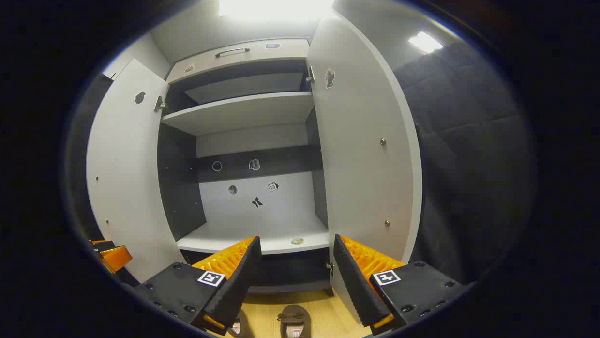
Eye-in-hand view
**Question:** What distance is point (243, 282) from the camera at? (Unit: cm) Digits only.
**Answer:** 7.5

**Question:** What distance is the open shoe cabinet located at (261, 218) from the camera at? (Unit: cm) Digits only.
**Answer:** 55.2

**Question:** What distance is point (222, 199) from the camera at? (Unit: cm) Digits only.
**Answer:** 53.7

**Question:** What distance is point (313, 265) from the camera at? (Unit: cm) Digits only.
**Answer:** 47.7

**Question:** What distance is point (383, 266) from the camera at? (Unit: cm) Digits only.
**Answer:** 7.8

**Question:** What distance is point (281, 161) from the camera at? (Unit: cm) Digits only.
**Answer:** 57.0

